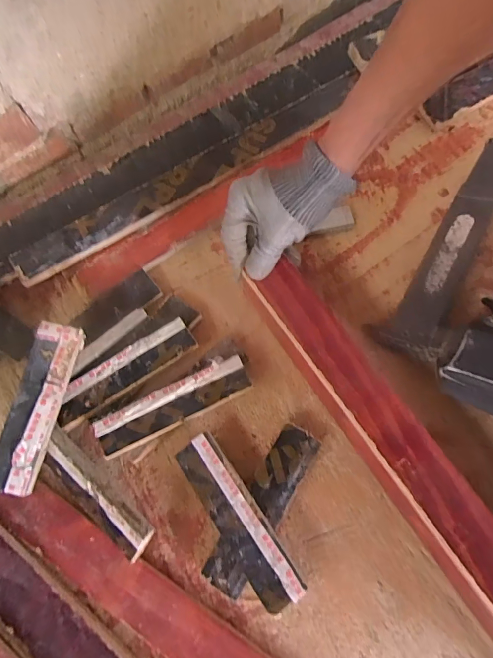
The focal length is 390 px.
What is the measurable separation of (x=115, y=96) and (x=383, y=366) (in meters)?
0.502

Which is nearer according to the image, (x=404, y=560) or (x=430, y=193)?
(x=404, y=560)

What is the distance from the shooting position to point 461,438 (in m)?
0.407

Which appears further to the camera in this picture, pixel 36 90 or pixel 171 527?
pixel 36 90

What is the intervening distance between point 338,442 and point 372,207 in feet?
0.965

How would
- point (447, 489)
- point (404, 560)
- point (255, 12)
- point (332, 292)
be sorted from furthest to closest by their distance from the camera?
point (255, 12)
point (332, 292)
point (404, 560)
point (447, 489)

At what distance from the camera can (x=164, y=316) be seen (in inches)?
17.83

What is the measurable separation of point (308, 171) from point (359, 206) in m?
0.181

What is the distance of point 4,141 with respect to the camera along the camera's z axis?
49.3cm

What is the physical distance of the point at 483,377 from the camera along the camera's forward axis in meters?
0.344

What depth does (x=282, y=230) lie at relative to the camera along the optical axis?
35.9 centimetres

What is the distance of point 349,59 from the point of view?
0.551m

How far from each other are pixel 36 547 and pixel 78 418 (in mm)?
125

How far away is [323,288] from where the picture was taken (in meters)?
0.464

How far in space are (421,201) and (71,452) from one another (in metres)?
0.496

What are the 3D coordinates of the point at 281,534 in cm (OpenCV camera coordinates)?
(3.4, 20.1, 38.5)

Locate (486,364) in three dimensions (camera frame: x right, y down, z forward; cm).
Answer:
(21.0, 3.1, 34.5)

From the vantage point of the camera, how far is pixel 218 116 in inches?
21.57

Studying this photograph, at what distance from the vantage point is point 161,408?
402 mm

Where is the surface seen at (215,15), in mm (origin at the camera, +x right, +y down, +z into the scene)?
(-42, -427, 537)

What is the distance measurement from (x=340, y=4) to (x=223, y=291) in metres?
0.545

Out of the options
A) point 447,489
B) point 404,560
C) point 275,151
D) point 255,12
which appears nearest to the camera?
point 447,489

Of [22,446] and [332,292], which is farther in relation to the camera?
[332,292]
